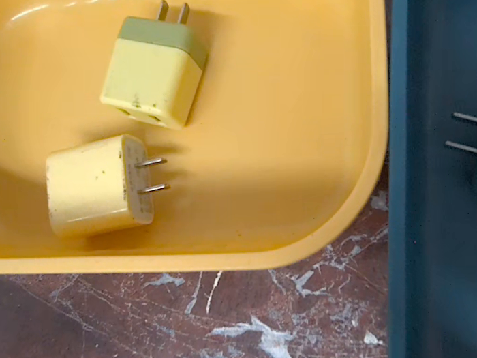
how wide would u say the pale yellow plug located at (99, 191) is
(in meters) 0.048 meters.
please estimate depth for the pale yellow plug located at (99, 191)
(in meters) 0.220 meters.
